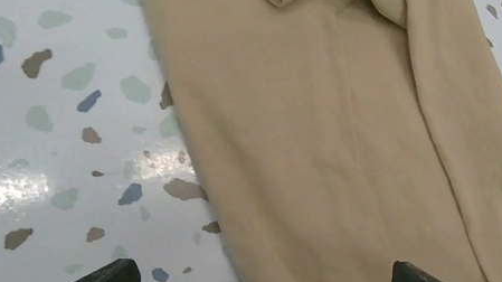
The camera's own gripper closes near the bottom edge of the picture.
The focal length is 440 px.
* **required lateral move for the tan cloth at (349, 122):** right
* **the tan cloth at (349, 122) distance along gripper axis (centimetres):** 15.1
